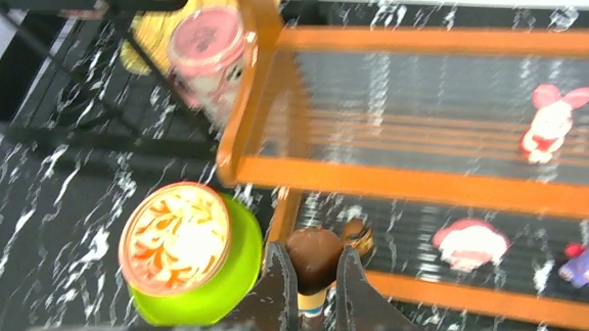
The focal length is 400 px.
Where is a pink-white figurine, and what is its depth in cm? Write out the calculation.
Position in the image: (542, 139)
Opposite edges: (536, 108), (570, 130)
Span in pixels = √((570 − 536)² + (130 − 108)²) = 40 px
True span ≈ 2.4 cm
Distance from the camera = focal length × true span ÷ span in pixels = 400 × 2.4 ÷ 40 = 24.0 cm
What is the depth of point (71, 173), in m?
0.524
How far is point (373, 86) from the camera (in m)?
0.304
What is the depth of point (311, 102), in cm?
30.7
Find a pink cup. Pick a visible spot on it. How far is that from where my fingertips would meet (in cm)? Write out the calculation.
Where the fingertips would meet: pixel (318, 256), depth ≈ 14.9 cm
Pink cup: pixel (207, 44), depth ≈ 37.2 cm
Ahead = object depth − fingertip depth = 37.2 − 14.9 = 22.3 cm
Right of the fingertips ≈ -10.6 cm
Down from the fingertips ≈ -16.9 cm
Straight-line distance = √(ahead² + right² + down²) = √(22.3² + (-10.6)² + (-16.9)²) = 29.9 cm
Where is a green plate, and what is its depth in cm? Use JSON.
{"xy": [209, 302], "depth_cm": 41.2}
